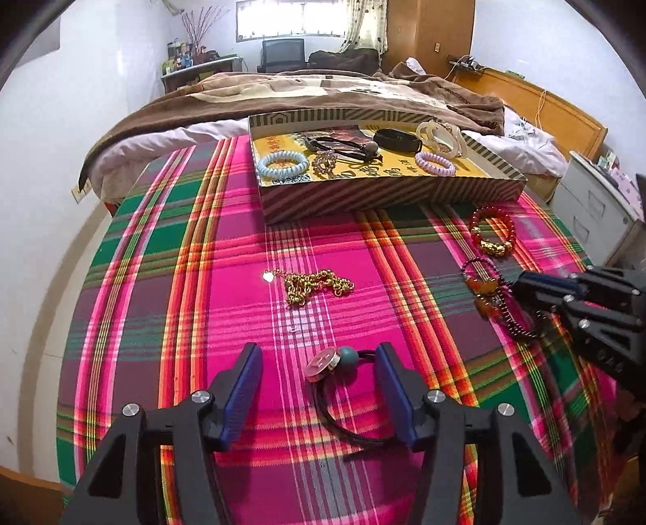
Point x=453, y=129 — depth? (in mm) Just the number.
287
Point x=176, y=285 — depth? (in mm) Just the number.
150
Point x=417, y=428 — depth? (in mm) Just the number.
62
Point x=156, y=188 — depth? (in mm) Just the number.
242
Point x=418, y=401 — depth? (in mm) Just the number.
71
Point x=503, y=252 — depth? (in mm) Just the number.
176
How far into the scene is point x=429, y=298, counting from the camera? (in mm) Just the number.
150
